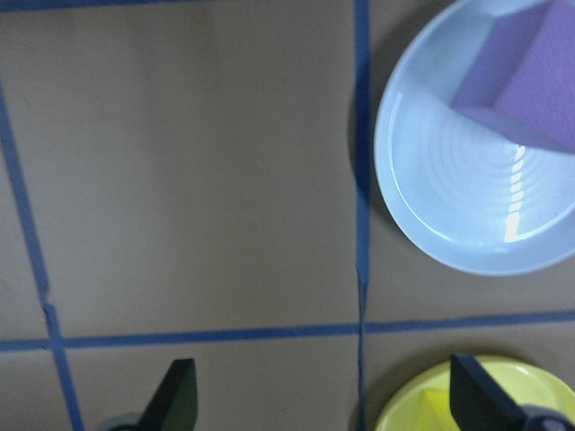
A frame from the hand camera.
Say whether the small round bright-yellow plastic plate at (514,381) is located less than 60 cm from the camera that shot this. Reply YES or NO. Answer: YES.
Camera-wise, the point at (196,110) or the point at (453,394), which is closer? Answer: The point at (453,394).
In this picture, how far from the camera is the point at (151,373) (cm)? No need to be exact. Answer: Approximately 34 cm.
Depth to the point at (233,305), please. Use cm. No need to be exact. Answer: Approximately 32 cm.
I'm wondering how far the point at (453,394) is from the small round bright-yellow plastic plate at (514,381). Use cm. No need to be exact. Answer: Approximately 25 cm.
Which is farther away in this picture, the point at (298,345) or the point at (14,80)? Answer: The point at (298,345).
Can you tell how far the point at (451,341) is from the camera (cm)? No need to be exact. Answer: Approximately 34 cm.
